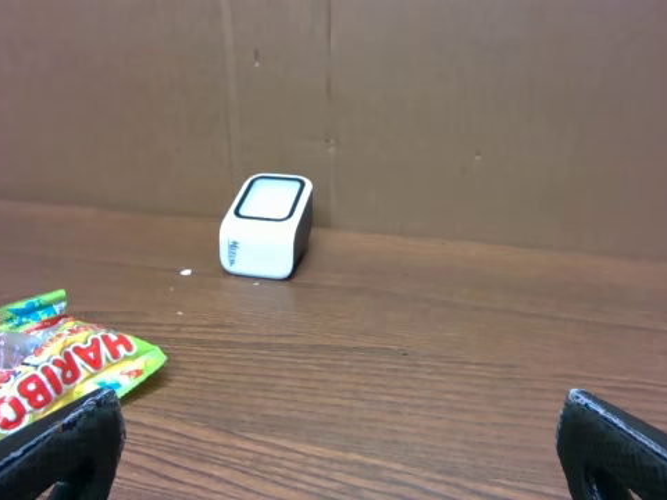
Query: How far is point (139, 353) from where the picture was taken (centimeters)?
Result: The depth is 35.8 cm.
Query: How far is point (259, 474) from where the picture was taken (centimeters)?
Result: The depth is 29.0 cm.
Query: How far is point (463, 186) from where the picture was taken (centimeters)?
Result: The depth is 59.2 cm.
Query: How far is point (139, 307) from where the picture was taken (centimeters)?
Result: The depth is 46.8 cm.
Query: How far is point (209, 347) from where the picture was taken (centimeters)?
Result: The depth is 40.8 cm.
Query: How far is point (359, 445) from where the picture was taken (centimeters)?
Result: The depth is 31.0 cm.
